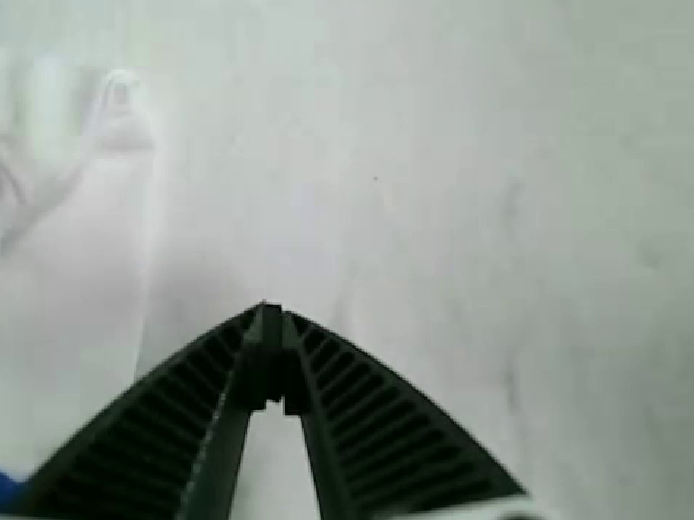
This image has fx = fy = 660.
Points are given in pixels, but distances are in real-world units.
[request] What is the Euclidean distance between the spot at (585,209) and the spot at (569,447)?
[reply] roughly 6 centimeters
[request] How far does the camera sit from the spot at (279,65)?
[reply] roughly 17 centimeters
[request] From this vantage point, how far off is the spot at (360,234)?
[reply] roughly 16 centimeters
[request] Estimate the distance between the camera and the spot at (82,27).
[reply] roughly 17 centimeters
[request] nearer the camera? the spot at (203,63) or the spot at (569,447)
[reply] the spot at (569,447)
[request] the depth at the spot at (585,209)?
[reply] roughly 16 centimeters
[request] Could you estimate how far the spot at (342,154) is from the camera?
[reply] roughly 16 centimeters
